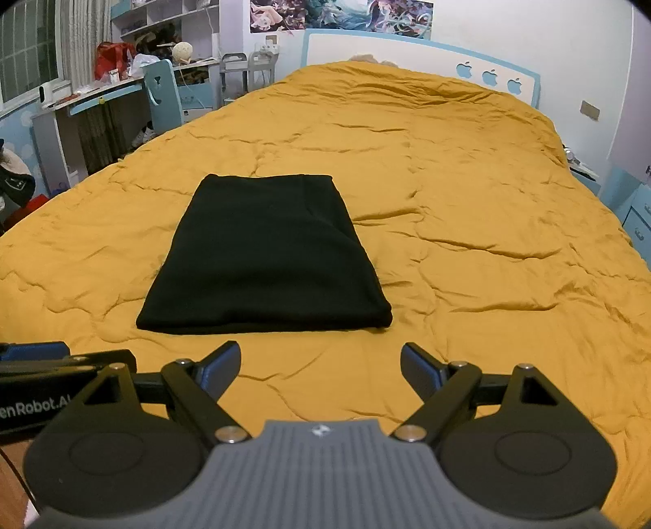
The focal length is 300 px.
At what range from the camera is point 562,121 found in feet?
4.738

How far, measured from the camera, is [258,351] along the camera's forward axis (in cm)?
32.3

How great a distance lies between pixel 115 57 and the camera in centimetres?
163.2

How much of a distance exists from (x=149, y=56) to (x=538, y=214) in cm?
270.6

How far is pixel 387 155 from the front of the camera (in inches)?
32.14

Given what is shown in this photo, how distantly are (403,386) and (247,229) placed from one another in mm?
307

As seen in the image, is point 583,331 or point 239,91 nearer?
point 583,331

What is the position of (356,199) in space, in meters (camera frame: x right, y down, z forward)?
(0.066, -0.153, 0.594)

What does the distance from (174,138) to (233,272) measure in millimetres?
723

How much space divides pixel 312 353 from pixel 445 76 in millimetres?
2079

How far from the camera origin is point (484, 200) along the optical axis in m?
0.649

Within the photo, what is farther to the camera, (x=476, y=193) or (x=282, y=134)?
(x=282, y=134)

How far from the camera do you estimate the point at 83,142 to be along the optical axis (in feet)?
6.011

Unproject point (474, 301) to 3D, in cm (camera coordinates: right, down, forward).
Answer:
(22.8, 3.8, 41.8)

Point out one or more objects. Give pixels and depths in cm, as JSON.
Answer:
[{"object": "blue-trimmed headboard", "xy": [407, 53], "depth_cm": 160.1}, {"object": "cluttered desk", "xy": [94, 97], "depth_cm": 142.7}, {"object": "wide bed", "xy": [467, 212], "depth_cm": 60.0}, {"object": "blue chair", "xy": [161, 94], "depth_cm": 113.7}, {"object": "anime poster", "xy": [341, 16], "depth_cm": 155.7}]

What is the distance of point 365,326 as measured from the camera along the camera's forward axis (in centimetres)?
36.7

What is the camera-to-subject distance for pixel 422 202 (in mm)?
615

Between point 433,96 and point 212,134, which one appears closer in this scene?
point 212,134
